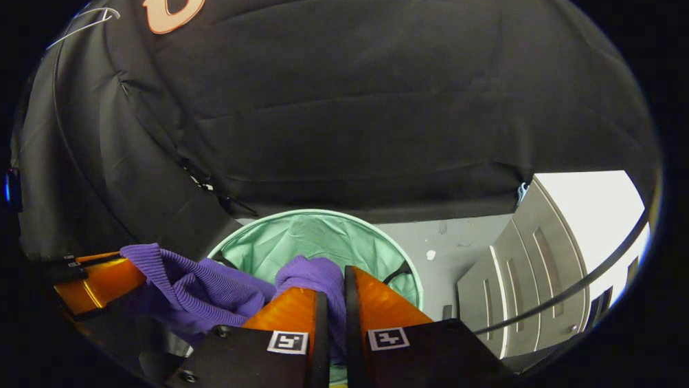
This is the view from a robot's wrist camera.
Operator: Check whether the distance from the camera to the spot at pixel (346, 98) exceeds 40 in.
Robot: No
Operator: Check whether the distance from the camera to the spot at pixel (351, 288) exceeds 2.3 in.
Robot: Yes
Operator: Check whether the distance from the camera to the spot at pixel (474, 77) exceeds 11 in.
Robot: Yes
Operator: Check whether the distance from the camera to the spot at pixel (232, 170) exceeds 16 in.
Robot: Yes
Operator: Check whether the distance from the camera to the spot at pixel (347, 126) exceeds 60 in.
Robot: No
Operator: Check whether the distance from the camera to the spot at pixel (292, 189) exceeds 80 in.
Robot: No
